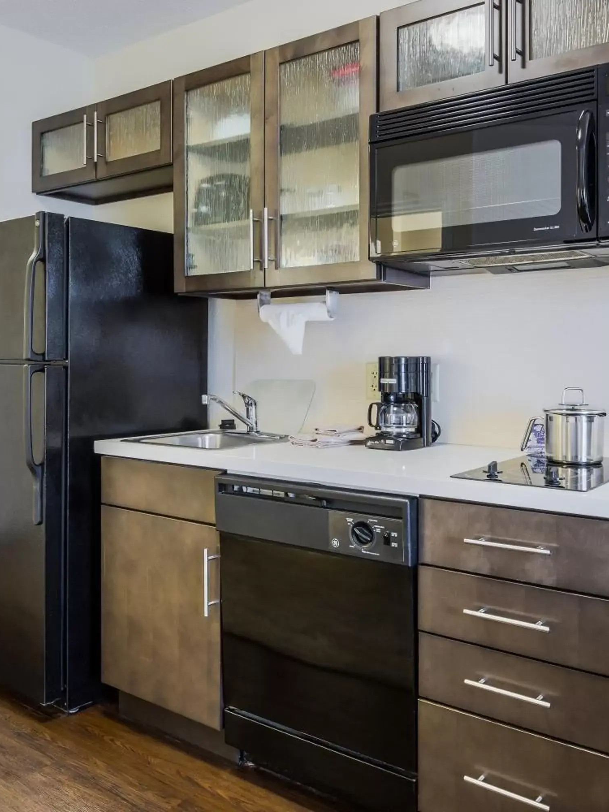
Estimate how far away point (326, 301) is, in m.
2.545
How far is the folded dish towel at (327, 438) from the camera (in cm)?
246.9
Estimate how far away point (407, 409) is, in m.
2.352
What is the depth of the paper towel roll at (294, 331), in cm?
264.8
